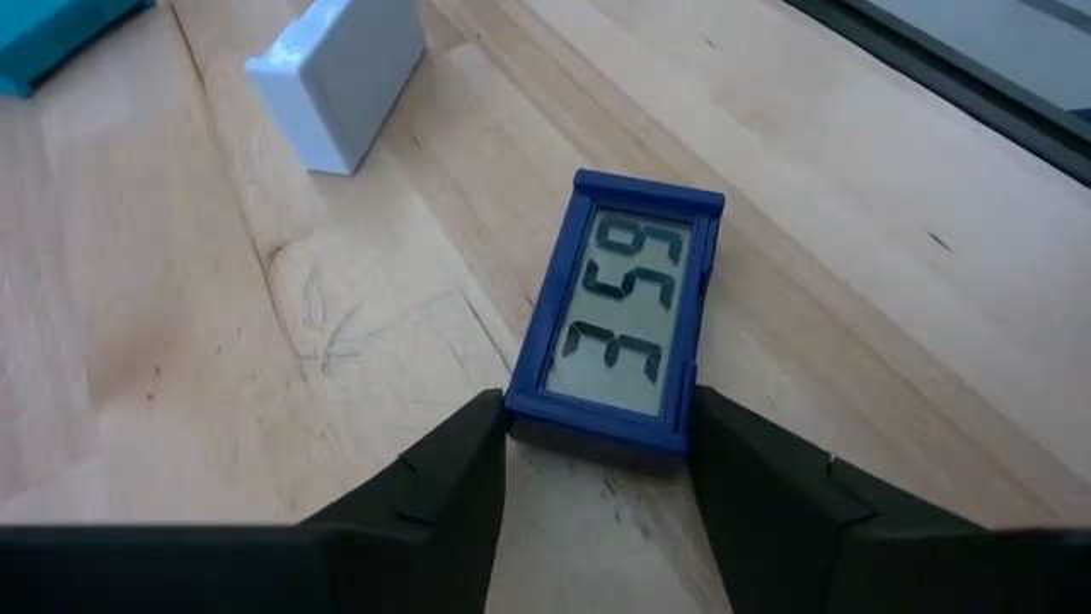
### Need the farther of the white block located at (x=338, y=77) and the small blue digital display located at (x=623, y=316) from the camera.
white block

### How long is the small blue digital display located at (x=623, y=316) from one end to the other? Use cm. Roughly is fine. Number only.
6

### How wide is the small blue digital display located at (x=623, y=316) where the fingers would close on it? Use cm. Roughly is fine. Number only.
3

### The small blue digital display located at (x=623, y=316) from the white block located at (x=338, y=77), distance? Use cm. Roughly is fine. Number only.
10

